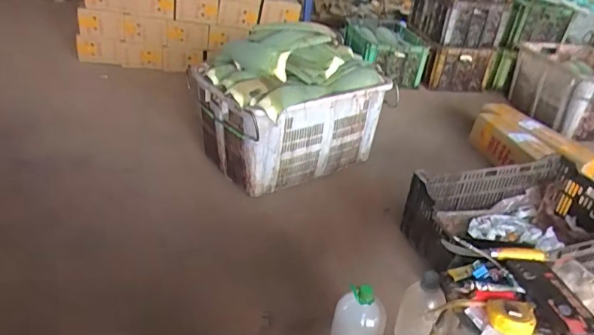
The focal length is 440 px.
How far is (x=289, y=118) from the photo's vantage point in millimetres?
1435

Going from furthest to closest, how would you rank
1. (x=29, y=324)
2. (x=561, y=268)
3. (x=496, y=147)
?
(x=496, y=147) → (x=29, y=324) → (x=561, y=268)

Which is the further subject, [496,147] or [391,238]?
[496,147]

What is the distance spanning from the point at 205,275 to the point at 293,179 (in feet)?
1.516

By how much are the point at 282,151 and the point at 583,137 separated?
186.0 cm

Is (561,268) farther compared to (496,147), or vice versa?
(496,147)

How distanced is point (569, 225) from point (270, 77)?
1116 millimetres

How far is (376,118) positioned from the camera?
1.787 meters

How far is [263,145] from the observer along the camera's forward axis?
1.444m

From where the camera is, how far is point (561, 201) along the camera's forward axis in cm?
150.0

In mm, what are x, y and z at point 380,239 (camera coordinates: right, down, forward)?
(281, 243, 1473)

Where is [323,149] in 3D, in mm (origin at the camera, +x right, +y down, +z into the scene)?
(96, -68, 1617)

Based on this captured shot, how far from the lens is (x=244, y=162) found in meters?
1.499

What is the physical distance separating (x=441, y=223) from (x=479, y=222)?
24.6cm

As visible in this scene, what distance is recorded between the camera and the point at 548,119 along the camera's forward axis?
254.5 cm

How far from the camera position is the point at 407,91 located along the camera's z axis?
2833 millimetres

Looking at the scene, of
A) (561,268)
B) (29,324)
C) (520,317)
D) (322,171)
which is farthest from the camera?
(322,171)

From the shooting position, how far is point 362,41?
2.701 metres

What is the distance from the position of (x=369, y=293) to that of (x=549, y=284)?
332 mm

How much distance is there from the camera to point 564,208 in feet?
4.897

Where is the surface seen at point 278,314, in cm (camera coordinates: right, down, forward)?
(-5.5, 43.8, 130.6)

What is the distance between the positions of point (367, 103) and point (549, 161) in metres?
0.671
